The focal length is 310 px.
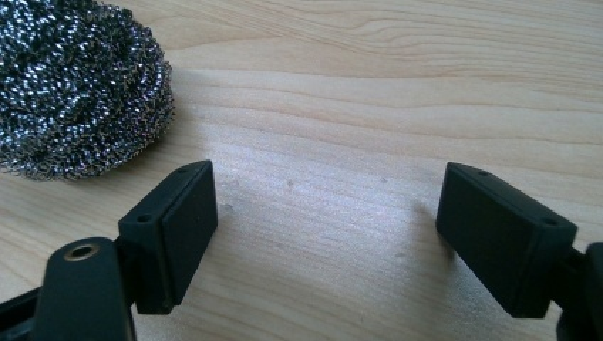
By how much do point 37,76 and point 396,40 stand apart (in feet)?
0.456

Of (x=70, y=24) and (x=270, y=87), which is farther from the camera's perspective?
(x=270, y=87)

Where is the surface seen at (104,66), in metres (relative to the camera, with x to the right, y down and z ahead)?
(-0.056, -0.030, 0.087)

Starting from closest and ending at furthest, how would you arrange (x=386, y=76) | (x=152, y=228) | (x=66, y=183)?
1. (x=152, y=228)
2. (x=66, y=183)
3. (x=386, y=76)

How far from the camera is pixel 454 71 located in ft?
0.464

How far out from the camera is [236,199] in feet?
0.369

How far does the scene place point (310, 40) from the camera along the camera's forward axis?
148mm

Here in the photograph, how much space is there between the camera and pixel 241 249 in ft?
0.343

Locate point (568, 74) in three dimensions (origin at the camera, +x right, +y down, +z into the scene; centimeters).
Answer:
(12.4, -4.4, 14.2)

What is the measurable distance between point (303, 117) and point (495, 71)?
0.093 meters

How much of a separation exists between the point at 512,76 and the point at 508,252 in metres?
0.109

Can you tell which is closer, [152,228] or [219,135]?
[152,228]

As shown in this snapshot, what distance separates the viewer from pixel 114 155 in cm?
10.0

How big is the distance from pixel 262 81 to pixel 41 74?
3.03 inches

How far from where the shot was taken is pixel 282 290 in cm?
9.9

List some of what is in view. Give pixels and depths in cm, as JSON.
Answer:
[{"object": "scourer", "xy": [76, 91], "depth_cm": 8.3}]

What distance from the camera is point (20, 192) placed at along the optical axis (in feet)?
0.368

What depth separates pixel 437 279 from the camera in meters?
0.101
